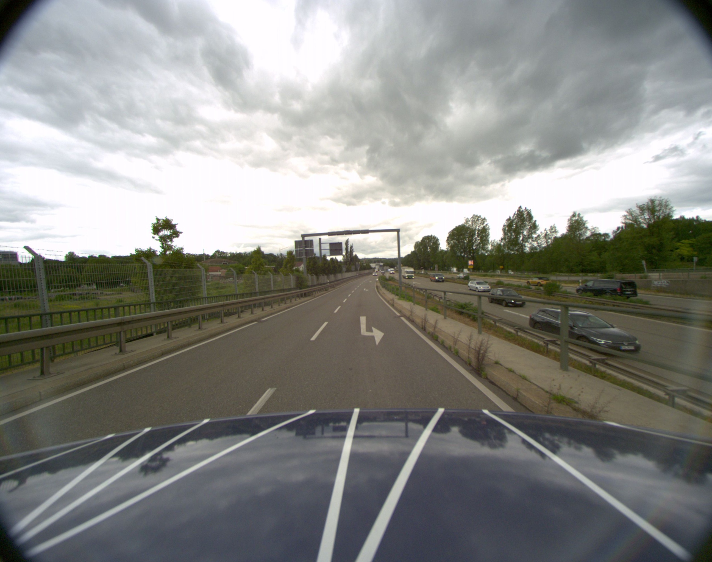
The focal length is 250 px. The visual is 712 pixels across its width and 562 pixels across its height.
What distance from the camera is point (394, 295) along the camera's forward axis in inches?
893

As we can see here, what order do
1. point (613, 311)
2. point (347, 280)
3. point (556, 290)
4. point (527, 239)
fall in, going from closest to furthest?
1. point (613, 311)
2. point (556, 290)
3. point (347, 280)
4. point (527, 239)

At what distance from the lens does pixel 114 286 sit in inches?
247

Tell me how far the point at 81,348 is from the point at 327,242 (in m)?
41.9

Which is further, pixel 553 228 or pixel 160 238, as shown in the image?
pixel 553 228

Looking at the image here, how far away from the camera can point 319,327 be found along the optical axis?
30.9 ft

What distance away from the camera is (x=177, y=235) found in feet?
33.0

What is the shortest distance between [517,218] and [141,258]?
8344 cm

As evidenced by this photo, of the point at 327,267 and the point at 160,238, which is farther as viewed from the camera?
the point at 327,267

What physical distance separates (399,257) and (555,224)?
59.4m

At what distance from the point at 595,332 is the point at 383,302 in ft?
36.3

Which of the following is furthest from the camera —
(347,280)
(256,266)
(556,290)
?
(347,280)

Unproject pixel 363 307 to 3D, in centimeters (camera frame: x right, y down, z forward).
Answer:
(39, 145, 1550)

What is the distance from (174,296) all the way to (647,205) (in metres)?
64.4

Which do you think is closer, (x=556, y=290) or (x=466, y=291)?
(x=556, y=290)

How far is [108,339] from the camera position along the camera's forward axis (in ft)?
16.7

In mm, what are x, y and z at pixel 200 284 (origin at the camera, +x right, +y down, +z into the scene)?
(-6034, 11, 9619)

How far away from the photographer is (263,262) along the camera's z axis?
1800 cm

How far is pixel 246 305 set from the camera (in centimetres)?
1133

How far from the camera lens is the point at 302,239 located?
2927 centimetres

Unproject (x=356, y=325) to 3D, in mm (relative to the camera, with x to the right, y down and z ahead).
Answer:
(-38, 1583, 9537)

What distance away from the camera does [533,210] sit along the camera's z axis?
70100mm

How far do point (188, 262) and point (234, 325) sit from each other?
3.54 m
